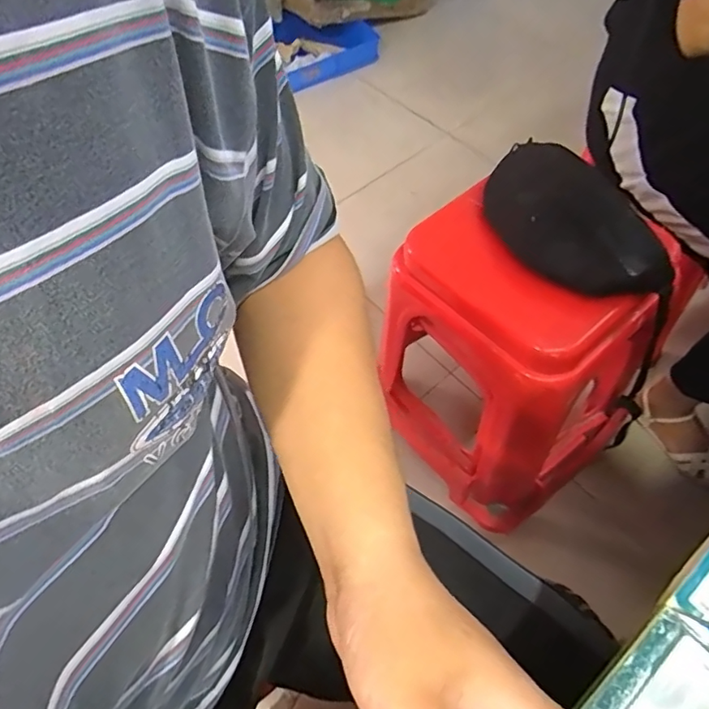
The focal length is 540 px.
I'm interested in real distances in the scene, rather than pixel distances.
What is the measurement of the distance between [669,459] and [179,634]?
1175mm

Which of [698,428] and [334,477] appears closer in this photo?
[334,477]

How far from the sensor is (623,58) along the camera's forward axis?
862 mm

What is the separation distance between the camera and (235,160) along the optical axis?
0.244 m

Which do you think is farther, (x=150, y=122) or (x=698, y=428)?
(x=698, y=428)

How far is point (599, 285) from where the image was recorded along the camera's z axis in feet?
2.343

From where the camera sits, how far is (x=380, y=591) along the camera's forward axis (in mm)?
240

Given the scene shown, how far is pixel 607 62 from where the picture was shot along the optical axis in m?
0.903

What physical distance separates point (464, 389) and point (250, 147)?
1.057 m

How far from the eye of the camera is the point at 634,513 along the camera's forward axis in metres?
1.111

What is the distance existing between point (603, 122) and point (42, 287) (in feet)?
3.199

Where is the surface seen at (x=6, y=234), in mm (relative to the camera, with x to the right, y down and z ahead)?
(-102, -35, 157)

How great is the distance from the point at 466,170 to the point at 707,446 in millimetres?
984

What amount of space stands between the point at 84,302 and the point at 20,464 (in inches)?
2.43

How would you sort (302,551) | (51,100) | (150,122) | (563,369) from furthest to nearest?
(563,369), (302,551), (150,122), (51,100)

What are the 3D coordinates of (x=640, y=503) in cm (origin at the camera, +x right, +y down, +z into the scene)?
(59.7, 31.1, 112.1)

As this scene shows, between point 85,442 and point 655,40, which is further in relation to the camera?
point 655,40

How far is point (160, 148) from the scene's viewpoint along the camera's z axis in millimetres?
195

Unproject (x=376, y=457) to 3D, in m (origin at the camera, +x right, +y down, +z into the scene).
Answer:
(0.012, 0.056, 0.288)

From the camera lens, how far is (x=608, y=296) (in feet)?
2.295

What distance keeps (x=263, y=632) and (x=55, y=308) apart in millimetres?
320

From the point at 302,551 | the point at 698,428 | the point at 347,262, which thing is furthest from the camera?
the point at 698,428

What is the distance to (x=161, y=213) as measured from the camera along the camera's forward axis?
202 millimetres
